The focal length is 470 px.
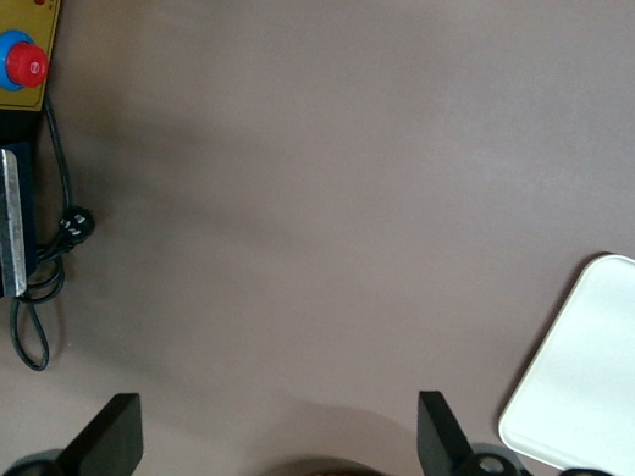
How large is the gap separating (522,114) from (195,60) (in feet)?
1.126

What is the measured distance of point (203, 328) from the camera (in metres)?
0.561

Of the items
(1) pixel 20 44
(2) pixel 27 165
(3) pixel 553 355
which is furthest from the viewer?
(3) pixel 553 355

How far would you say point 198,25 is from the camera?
488 millimetres

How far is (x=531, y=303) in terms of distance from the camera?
0.519 meters

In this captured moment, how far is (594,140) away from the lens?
0.477 metres

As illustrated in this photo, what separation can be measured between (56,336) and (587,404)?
63.7cm

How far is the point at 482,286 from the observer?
520 mm

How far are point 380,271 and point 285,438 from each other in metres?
0.242

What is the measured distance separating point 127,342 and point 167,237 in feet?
0.467

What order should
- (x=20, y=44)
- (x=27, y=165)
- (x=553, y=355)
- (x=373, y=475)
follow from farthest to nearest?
(x=373, y=475)
(x=553, y=355)
(x=27, y=165)
(x=20, y=44)

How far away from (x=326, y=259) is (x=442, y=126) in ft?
0.621

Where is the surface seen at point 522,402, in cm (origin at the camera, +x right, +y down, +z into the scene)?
(23.8, 19.1, 54.2)

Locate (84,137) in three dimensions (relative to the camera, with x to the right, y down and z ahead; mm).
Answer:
(-254, -110, 524)

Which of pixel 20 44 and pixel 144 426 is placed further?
pixel 144 426

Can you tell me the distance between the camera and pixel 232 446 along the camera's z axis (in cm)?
59.1

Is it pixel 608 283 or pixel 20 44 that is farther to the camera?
pixel 608 283

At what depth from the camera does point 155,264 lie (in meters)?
0.549

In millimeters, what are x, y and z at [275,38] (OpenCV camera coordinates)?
(-43, -206, 485)

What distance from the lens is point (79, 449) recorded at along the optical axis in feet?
0.358

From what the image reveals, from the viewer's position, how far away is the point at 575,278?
50.7 cm

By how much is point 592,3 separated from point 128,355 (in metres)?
0.635
